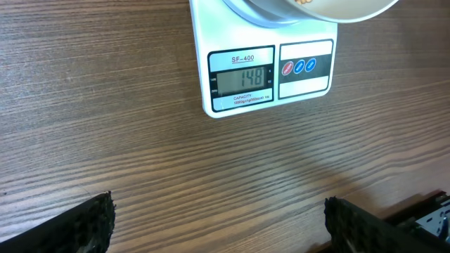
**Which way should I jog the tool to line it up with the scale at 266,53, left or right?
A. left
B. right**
B.

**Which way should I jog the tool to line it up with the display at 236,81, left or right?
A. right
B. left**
A.

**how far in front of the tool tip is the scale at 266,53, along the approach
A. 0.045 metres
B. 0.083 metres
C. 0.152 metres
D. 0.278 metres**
C.

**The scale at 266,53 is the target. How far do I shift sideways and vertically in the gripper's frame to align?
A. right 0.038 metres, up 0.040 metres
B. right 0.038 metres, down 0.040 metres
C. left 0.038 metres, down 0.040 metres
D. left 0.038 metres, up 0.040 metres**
A.

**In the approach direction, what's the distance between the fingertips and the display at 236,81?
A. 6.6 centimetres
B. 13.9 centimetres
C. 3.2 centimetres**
B.

